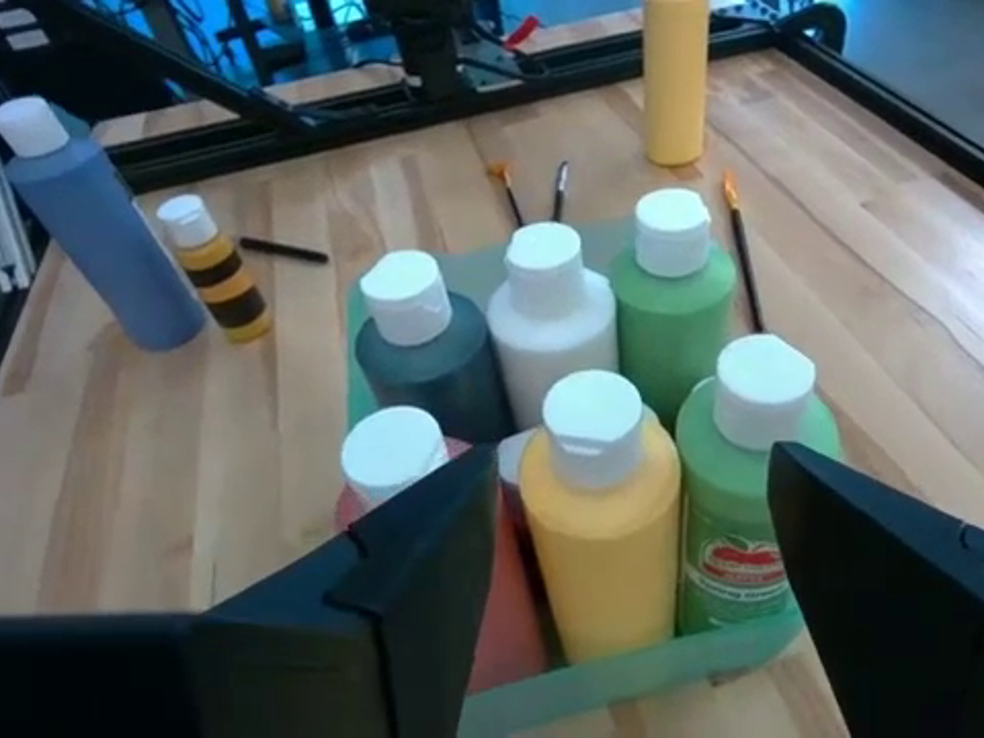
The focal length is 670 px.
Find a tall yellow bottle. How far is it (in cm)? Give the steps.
Location: (673, 85)
Opposite edges: (644, 84), (706, 84)
Span in the image = 706 - 644 = 62 px
True span ~ 4.8 cm
Distance = focal length * true span / span in the image = 670 * 4.8 / 62 = 51.9 cm
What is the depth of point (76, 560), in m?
0.348
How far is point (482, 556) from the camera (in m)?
0.093
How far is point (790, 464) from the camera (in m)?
0.100
